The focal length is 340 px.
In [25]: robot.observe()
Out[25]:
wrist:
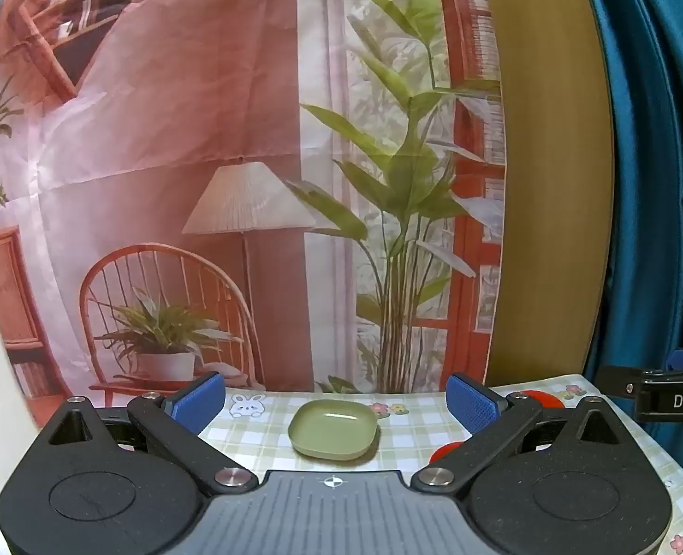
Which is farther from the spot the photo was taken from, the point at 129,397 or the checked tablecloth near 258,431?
That would be the point at 129,397.
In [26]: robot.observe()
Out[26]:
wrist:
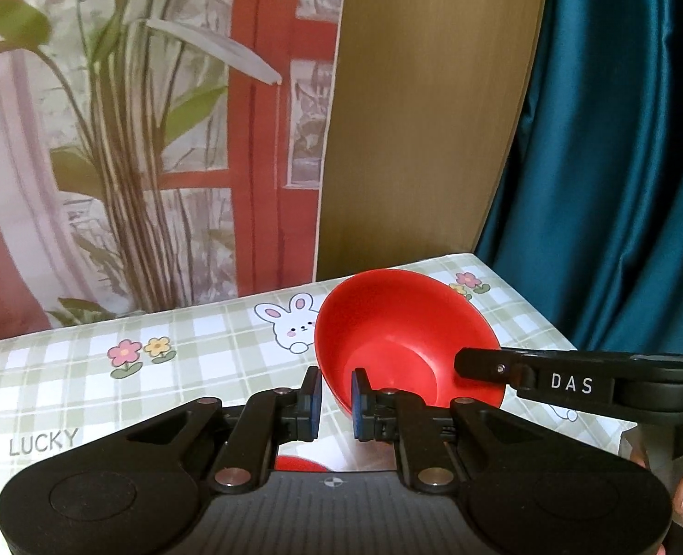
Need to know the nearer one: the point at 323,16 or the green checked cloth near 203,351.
That would be the point at 323,16.
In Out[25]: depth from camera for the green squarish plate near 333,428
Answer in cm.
Looks like 57.5 cm.
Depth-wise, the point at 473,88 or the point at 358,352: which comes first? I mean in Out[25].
The point at 473,88, it seems.
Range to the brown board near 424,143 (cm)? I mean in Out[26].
43.1 cm from the camera.
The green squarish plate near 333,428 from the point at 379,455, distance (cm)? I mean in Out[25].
10.5 cm or so.
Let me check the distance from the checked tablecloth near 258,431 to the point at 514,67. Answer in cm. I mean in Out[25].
Estimated: 88.1 cm.
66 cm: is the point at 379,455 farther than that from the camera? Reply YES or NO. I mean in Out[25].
NO.
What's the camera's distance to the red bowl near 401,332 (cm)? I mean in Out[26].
The depth is 23.0 cm.
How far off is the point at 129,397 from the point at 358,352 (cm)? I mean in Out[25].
Close to 59.6 cm.
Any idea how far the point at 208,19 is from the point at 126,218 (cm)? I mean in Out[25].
Close to 41.4 cm.
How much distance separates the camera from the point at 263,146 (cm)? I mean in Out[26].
Estimated at 33.7 cm.
